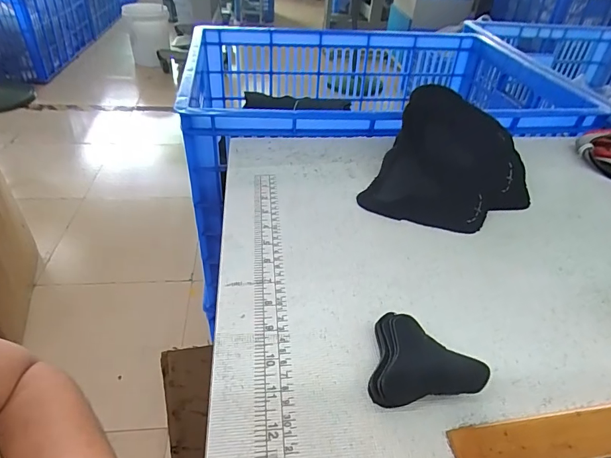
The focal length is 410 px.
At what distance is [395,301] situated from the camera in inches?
13.98

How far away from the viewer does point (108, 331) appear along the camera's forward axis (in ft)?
4.387

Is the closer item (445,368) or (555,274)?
(445,368)

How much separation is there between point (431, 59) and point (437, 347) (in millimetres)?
996

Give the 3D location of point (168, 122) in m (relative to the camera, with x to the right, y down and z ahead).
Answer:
(-0.794, -0.621, 2.397)

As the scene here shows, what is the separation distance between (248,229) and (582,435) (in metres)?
0.304

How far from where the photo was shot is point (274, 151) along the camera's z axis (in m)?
0.558

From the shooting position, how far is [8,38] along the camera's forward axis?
2.233m

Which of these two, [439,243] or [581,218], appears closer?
[439,243]

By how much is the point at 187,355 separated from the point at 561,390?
69.2cm

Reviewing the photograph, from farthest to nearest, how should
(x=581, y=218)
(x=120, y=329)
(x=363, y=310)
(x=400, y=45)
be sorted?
(x=120, y=329), (x=400, y=45), (x=581, y=218), (x=363, y=310)

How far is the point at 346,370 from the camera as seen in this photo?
297 mm

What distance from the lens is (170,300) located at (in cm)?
136.0

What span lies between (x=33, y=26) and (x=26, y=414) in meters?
2.606

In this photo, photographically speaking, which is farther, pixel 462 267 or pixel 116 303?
pixel 116 303

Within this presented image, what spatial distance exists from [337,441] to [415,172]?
0.309 m

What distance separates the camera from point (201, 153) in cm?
60.1

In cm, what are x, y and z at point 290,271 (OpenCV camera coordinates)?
(-1.4, 3.8, 37.6)

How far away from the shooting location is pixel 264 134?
597 mm

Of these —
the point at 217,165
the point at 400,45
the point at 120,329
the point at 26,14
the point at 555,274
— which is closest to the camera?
the point at 555,274

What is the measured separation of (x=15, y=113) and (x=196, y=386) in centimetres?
216.1

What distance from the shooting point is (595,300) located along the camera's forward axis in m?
0.366

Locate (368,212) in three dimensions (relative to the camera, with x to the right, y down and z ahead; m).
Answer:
(0.070, -0.019, 0.455)
